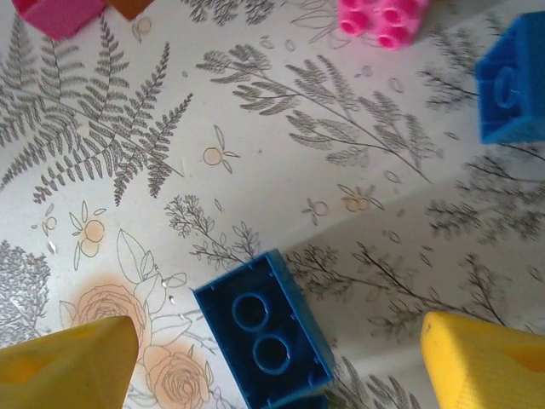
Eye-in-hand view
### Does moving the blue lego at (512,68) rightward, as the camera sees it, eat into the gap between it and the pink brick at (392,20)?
no

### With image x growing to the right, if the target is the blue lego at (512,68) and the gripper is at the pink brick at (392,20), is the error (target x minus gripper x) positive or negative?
positive

